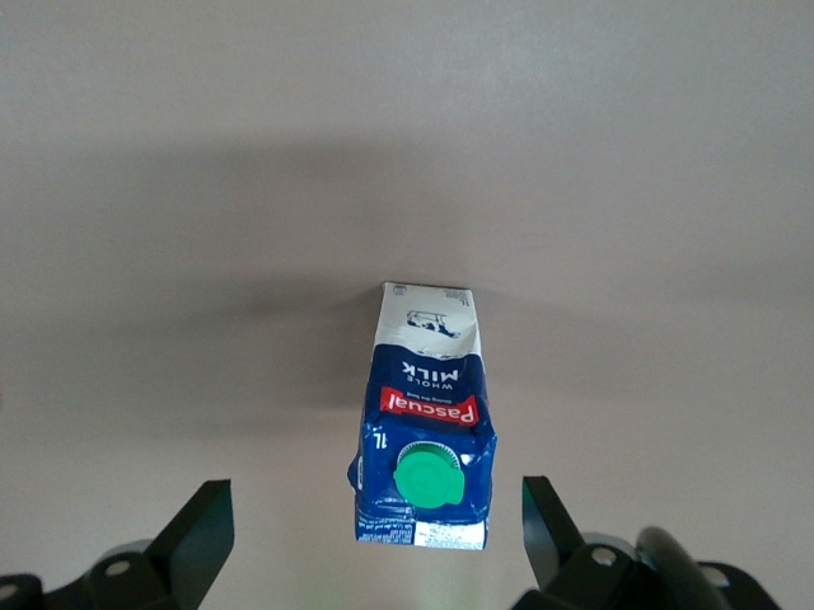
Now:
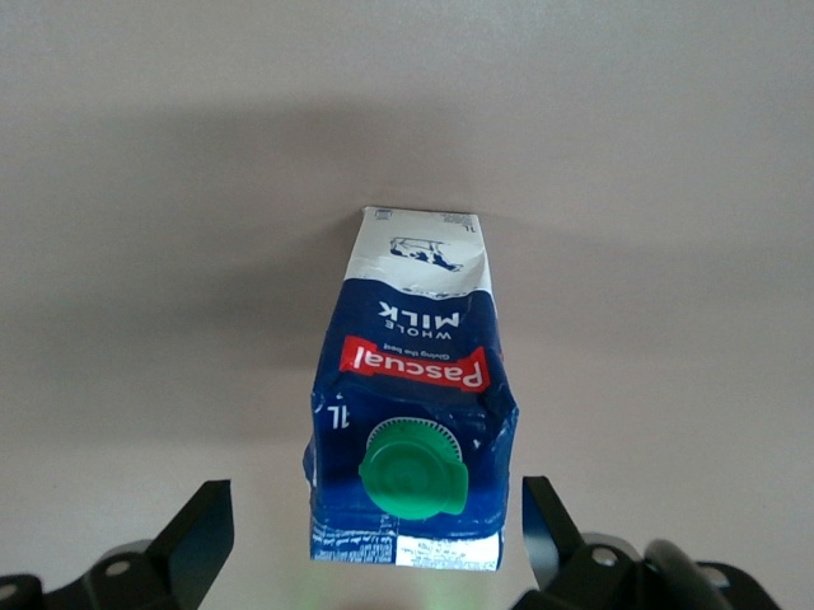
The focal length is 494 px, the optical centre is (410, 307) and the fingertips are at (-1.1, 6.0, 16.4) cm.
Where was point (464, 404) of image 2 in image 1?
[462, 434]
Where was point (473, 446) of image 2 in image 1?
[467, 461]
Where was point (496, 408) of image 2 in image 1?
[482, 436]
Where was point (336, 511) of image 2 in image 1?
[376, 504]
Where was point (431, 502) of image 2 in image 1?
[440, 497]
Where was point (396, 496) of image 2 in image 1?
[417, 493]
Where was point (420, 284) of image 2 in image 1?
[429, 347]
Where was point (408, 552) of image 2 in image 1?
[423, 535]
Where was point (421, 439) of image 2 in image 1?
[433, 456]
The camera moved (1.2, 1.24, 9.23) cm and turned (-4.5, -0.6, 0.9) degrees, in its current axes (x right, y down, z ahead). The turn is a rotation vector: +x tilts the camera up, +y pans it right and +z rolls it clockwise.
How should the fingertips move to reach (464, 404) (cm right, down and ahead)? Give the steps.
Match in image 1: (462, 434)
Lens distortion: small, but the parallax is too slight for a reliable depth
Depth by eye: about 16.1 cm
Right of the camera = (x - centre x) * depth / focal length = (464 - 410) * 16.1 / 494 = 1.8 cm
Down from the camera = (y - centre y) * depth / focal length = (404 - 307) * 16.1 / 494 = 3.2 cm
Offset = (right, down, depth) - fingertips = (1.8, 3.2, 16.1) - (-1.1, 6.0, 16.4) = (2.9, -2.8, -0.3) cm
Would closing now pinch that exact spot? no
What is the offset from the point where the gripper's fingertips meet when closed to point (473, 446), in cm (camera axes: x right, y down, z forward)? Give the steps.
Match in image 1: (467, 461)
Lens distortion: small
Without the rotation = (467, 461) rotated by (4.5, 0.6, -0.9) degrees = (473, 419)
Disparity in y = 419 - 446 = -27 px
Pixels from centre = 419 - 307 = 112 px
Depth = (focal length * move down - pixels from centre * move ahead) / disparity = (494 * 1.24 - 112 * 9.23) / (-27) = (612.56 - 1033.76) / (-27) = -421.2 / (-27) = 15.6 cm
Right of the camera = (x - centre x) * depth / focal length = (473 - 410) * 15.6 / 494 = 2.0 cm
Down from the camera = (y - centre y) * depth / focal length = (446 - 307) * 15.6 / 494 = 4.4 cm
Offset = (right, down, depth) - fingertips = (2.0, 4.4, 15.6) - (-1.1, 6.0, 16.4) = (3.1, -1.6, -0.8) cm
Would closing now pinch that exact spot? maybe
